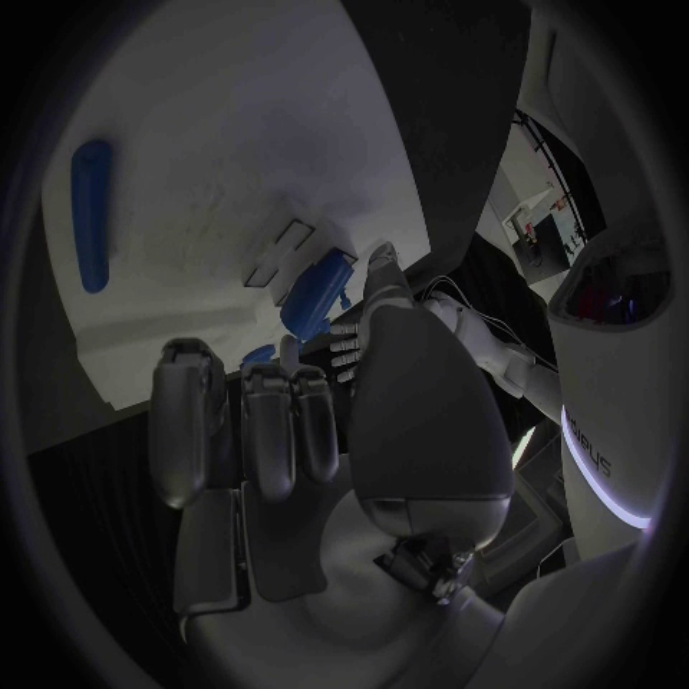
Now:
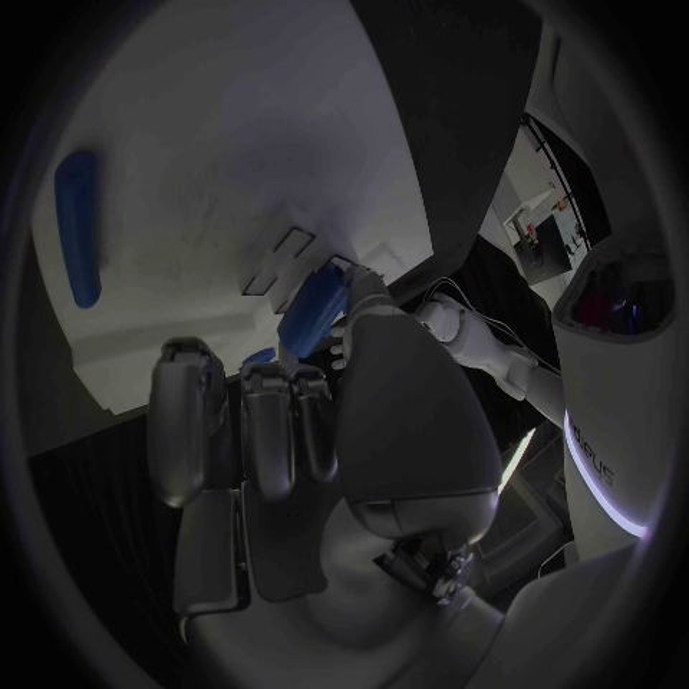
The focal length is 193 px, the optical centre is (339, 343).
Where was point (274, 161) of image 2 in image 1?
[277, 156]
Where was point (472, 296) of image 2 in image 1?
[471, 294]
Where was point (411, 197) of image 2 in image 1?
[407, 193]
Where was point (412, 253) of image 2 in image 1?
[410, 250]
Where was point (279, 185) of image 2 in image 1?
[281, 180]
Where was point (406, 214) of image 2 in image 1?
[403, 210]
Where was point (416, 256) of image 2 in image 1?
[414, 253]
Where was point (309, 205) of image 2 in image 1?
[309, 200]
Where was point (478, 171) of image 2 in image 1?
[473, 168]
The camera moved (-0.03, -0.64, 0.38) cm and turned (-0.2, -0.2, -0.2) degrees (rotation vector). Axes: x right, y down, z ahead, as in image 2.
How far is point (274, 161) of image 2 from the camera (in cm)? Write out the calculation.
Same point in image 1: (277, 156)
Lens distortion: too large to triangulate
Estimated depth ≈ 6.3 cm
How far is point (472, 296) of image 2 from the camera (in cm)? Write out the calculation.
Same point in image 1: (471, 294)
Lens distortion: too large to triangulate
Estimated depth ≈ 103.1 cm
